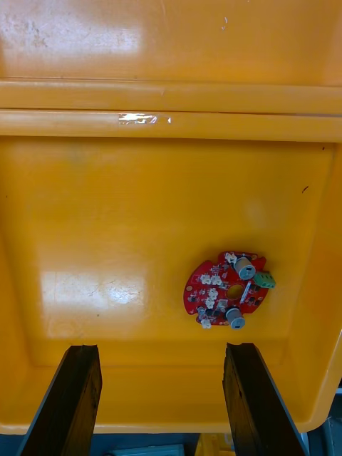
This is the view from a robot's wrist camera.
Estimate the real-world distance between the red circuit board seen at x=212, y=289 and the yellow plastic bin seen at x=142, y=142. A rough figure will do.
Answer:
6 inches
